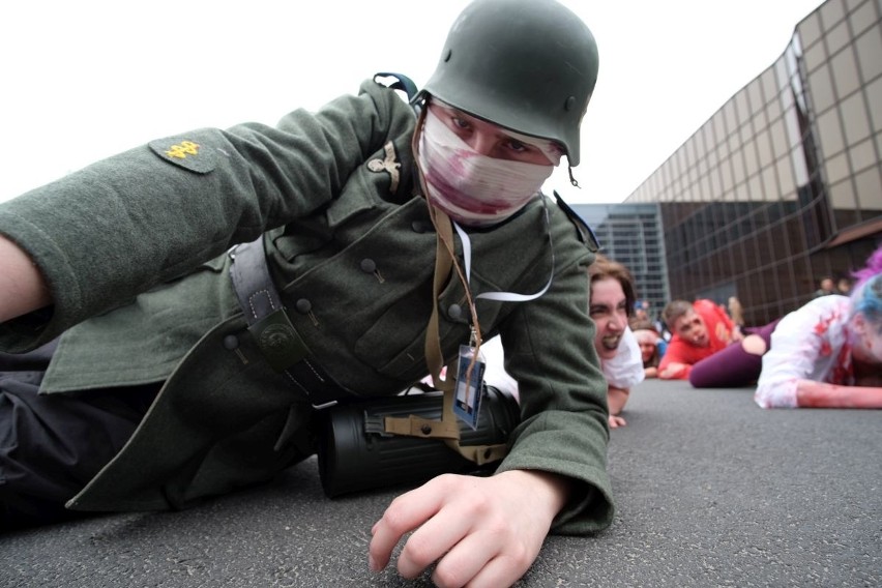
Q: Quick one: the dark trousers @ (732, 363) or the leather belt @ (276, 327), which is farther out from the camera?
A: the dark trousers
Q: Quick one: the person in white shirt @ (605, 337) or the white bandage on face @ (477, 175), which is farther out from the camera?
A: the person in white shirt
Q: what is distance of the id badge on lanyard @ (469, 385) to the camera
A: ~88.7 cm
